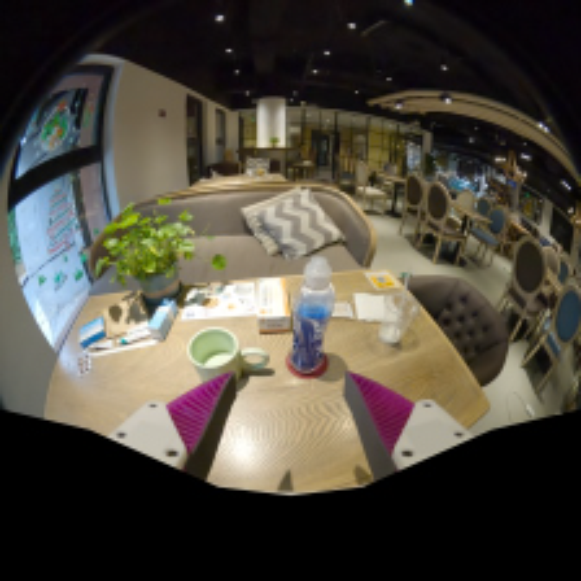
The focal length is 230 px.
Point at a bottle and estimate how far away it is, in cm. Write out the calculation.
Location: (315, 302)
Edges: (294, 314), (330, 316)
Span in the image = sqrt((330 - 294)^2 + (316 - 314)^2) = 36 px
Actual span: about 5.8 cm
Distance from the camera = focal length * actual span / span in the image = 230 * 5.8 / 36 = 37.1 cm
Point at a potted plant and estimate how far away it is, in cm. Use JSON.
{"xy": [149, 250], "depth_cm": 47.8}
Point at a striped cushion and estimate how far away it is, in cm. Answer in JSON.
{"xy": [299, 226], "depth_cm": 130.6}
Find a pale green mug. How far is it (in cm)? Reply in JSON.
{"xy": [213, 351], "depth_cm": 45.7}
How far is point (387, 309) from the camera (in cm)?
46.7
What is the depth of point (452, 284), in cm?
87.3
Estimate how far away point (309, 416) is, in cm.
36.7
